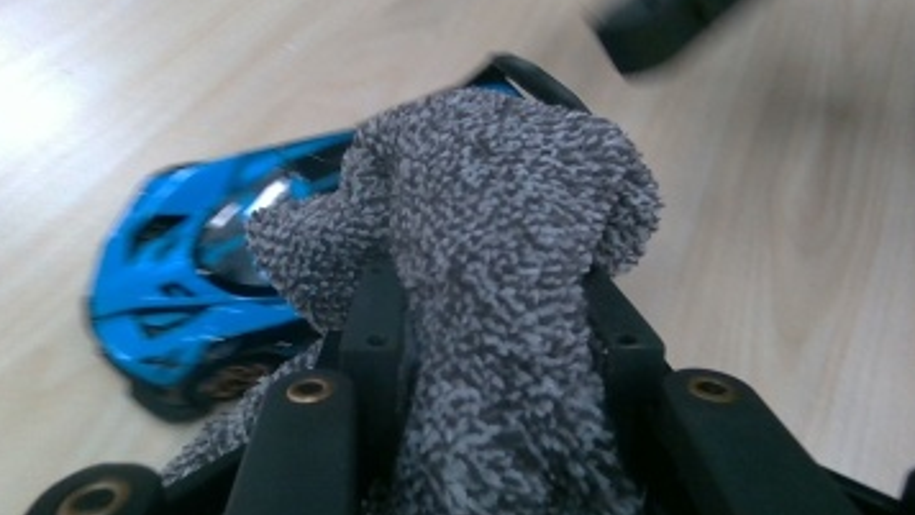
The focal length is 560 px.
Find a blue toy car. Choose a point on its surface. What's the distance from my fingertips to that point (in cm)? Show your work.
Where the fingertips would meet: pixel (473, 303), depth ≈ 11.4 cm
Blue toy car: pixel (196, 326), depth ≈ 14.0 cm
Ahead = object depth - fingertip depth = 14.0 - 11.4 = 2.6 cm
Right of the fingertips ≈ -6.7 cm
Down from the fingertips ≈ 0.8 cm
Total distance = √(ahead² + right² + down²) = √(2.6² + (-6.7)² + 0.8²) = 7.2 cm
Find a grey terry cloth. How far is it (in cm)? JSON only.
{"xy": [498, 185], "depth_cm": 8.0}
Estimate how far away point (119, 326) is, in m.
0.143
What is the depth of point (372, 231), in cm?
9.4
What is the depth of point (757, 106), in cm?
23.0
